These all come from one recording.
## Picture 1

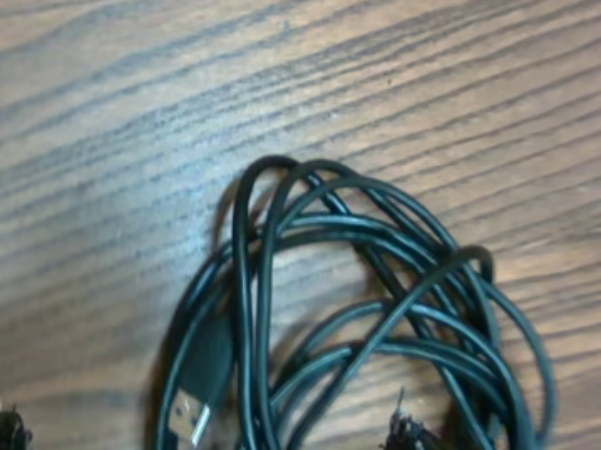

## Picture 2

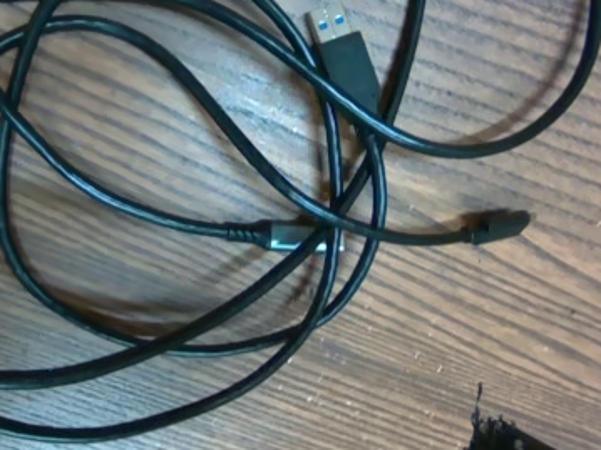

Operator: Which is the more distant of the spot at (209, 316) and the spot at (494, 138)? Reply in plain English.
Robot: Between the spot at (209, 316) and the spot at (494, 138), the object deeper in the scene is the spot at (494, 138).
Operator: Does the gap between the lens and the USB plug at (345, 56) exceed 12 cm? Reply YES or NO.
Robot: YES
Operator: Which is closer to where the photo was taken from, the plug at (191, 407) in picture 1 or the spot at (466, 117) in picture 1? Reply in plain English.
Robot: From the camera's viewpoint, the closer of the plug at (191, 407) in picture 1 and the spot at (466, 117) in picture 1 is the plug at (191, 407) in picture 1.
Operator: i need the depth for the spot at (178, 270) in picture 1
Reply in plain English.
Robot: Measured from the camera, the spot at (178, 270) in picture 1 is 18.1 cm away.
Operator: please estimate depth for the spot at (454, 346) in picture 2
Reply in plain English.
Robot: Measured from the camera, the spot at (454, 346) in picture 2 is 23.3 cm away.
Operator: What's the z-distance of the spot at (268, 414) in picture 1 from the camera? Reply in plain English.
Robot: Measured from the camera, the spot at (268, 414) in picture 1 is 16.3 cm away.
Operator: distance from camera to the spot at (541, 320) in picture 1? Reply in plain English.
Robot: The camera depth at the spot at (541, 320) in picture 1 is 22.0 cm.
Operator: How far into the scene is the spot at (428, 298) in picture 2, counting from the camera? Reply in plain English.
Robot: The spot at (428, 298) in picture 2 appears at a camera distance of 22.5 cm.
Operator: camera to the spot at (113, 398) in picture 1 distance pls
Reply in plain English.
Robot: The distance between the camera and the spot at (113, 398) in picture 1 comes out to 17.0 cm.
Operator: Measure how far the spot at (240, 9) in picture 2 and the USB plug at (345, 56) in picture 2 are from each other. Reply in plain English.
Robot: A straight line from the spot at (240, 9) in picture 2 to the USB plug at (345, 56) in picture 2 would be 4.0 cm long.
